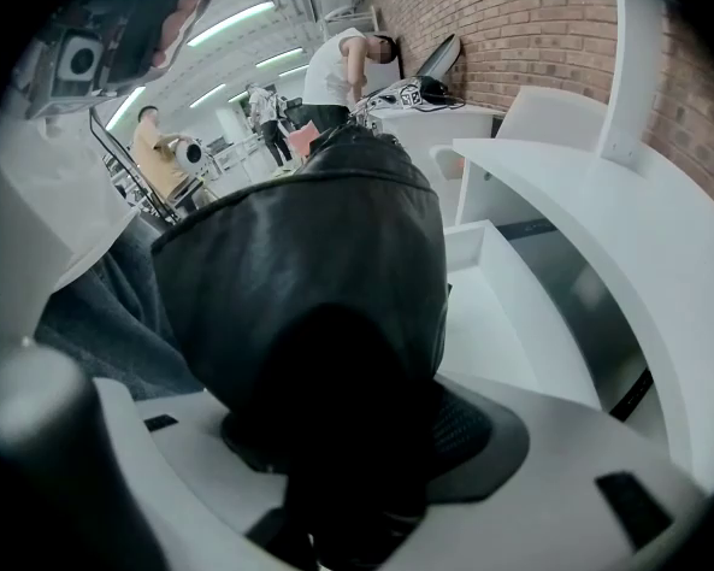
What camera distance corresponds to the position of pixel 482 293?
0.254 m

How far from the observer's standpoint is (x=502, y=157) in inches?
5.03

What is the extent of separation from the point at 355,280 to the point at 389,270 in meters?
0.015

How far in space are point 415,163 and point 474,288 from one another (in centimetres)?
68.1

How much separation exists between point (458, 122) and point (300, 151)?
2.292 metres

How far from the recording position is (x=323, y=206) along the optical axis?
6.4cm

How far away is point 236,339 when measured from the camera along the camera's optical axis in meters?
0.054

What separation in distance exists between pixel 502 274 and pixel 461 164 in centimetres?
70.6

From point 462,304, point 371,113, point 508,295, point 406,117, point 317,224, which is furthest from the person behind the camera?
point 371,113

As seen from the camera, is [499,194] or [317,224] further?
[499,194]

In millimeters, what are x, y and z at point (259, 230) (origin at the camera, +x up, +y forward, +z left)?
(19, 58, 34)

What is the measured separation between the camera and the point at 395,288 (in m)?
0.072

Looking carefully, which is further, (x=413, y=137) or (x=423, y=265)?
(x=413, y=137)

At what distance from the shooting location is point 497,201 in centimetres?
22.2

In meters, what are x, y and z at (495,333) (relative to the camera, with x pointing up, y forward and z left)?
(-0.069, 0.215, -0.195)

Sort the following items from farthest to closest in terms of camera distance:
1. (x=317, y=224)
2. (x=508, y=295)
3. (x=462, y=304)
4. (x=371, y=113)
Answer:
(x=371, y=113)
(x=462, y=304)
(x=508, y=295)
(x=317, y=224)

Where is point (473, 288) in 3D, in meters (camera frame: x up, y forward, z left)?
(-0.006, 0.263, -0.189)

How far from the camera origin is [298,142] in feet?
6.578

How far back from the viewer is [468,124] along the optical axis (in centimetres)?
52.6

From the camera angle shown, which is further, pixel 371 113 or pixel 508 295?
pixel 371 113

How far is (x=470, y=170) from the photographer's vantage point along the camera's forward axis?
0.187 meters

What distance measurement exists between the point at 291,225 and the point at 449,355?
0.249 meters
